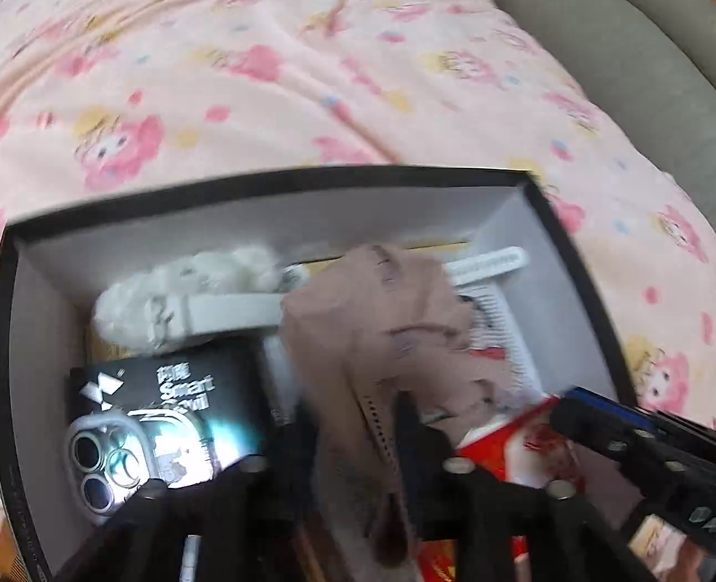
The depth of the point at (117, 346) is 0.14 metres.
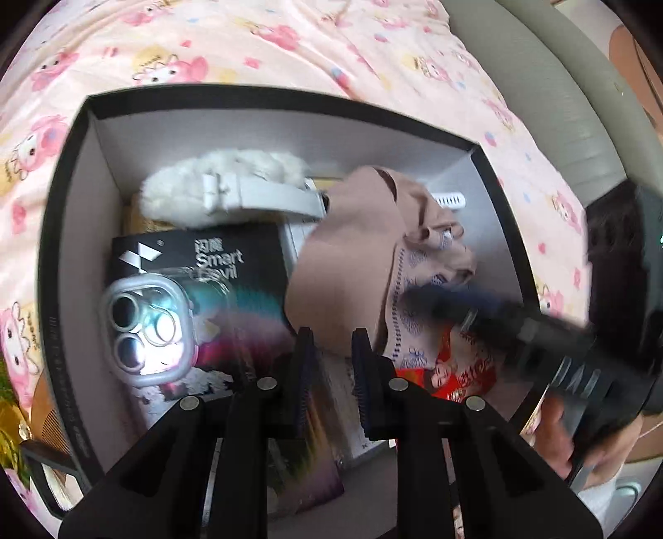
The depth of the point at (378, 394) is 0.07 metres.
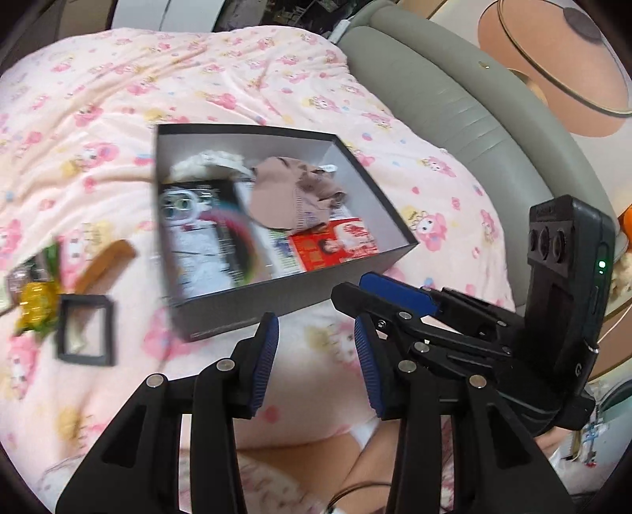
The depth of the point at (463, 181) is 0.48 metres.
